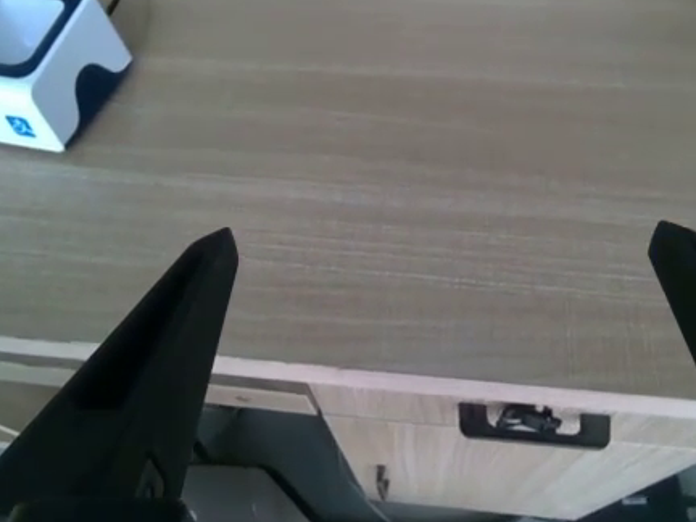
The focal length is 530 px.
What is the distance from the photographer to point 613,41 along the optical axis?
0.422 m

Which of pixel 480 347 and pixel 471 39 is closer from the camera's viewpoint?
pixel 480 347

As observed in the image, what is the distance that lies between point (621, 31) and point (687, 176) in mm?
160

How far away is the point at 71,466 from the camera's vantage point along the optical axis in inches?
2.80

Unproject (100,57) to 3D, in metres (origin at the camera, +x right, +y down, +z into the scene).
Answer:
(-0.181, -0.150, 0.408)

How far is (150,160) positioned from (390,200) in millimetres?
167

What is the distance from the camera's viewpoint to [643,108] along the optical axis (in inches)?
14.93

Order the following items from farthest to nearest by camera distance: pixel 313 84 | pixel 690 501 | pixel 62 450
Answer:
pixel 690 501 → pixel 313 84 → pixel 62 450

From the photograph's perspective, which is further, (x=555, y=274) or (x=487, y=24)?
(x=487, y=24)

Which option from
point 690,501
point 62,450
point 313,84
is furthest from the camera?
point 690,501

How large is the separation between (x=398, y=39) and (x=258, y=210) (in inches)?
7.97

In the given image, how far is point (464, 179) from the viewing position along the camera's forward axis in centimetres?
34.9

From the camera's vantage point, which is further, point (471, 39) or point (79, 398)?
point (471, 39)

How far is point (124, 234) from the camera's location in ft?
1.117

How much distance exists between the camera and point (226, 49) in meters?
0.438

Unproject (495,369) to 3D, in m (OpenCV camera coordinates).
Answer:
(0.081, 0.060, 0.280)

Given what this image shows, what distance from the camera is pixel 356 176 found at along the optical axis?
35.6 centimetres

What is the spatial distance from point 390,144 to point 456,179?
55 mm

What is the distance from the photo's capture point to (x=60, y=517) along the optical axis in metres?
0.063

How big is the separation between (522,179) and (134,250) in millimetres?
252

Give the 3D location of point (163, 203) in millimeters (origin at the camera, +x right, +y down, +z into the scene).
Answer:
(-117, -37, 351)

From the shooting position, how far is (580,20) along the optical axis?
43.9 cm
